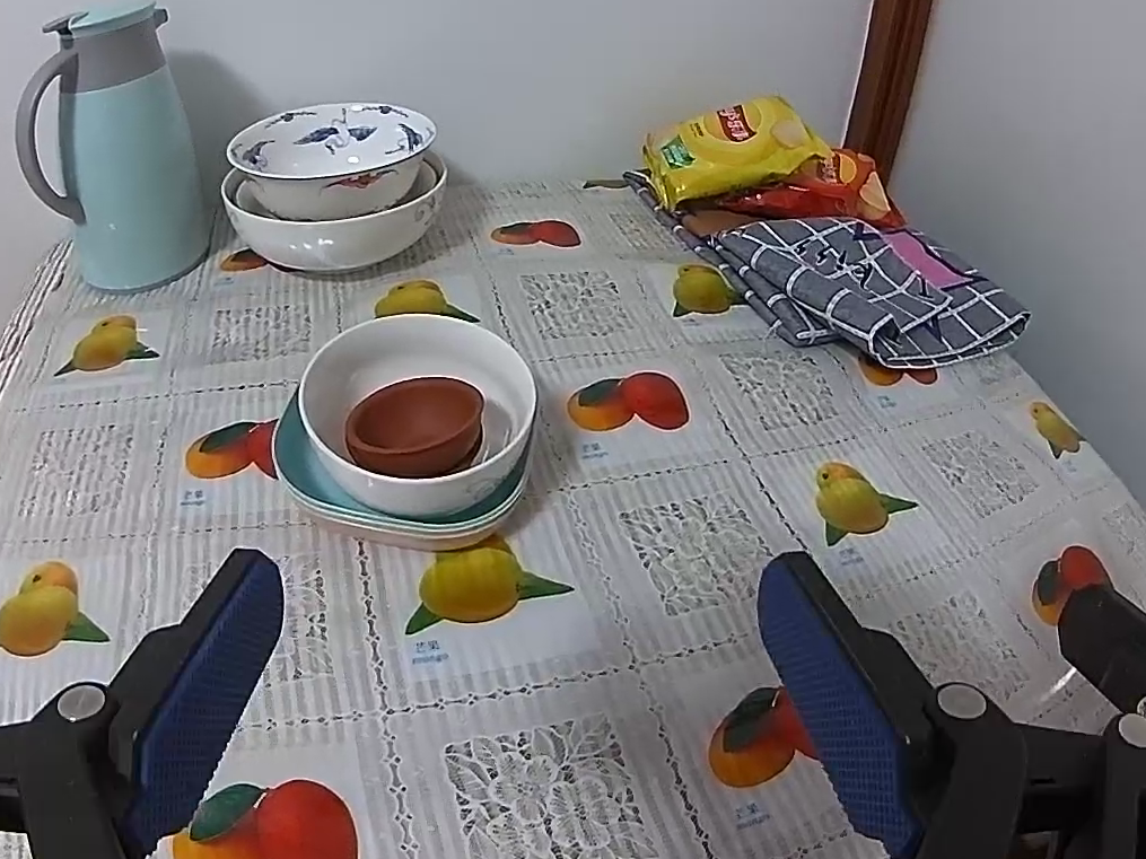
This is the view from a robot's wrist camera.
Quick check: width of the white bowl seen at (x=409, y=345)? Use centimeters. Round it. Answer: 12 cm
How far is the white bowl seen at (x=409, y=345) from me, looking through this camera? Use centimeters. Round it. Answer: Maybe 39 cm.
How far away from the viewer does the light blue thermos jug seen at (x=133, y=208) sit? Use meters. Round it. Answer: The light blue thermos jug seen at (x=133, y=208) sits about 0.49 m away.
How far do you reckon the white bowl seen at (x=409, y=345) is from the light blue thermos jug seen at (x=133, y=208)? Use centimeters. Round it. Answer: ~30 cm
